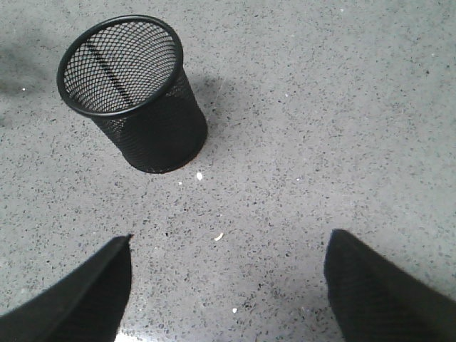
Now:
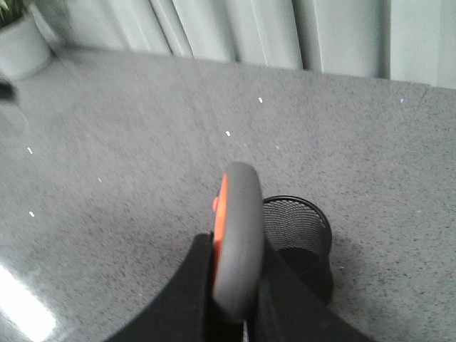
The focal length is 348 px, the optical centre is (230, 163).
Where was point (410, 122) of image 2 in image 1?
out of view
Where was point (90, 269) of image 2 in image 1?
out of view
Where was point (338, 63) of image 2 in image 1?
out of view
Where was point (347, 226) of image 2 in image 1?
[218, 65]
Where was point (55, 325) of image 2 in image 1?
out of view
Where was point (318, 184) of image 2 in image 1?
[185, 25]
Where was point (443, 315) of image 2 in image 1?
[317, 132]
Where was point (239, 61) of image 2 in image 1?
out of view
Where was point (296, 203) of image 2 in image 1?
[140, 23]
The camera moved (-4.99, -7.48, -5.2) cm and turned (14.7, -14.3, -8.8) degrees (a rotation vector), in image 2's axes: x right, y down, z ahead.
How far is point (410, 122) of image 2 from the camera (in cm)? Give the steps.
Match in image 1: out of view, so can't triangulate
Depth: about 49.0 cm
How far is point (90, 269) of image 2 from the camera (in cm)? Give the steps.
Match in image 1: out of view, so can't triangulate
Depth: about 46.0 cm
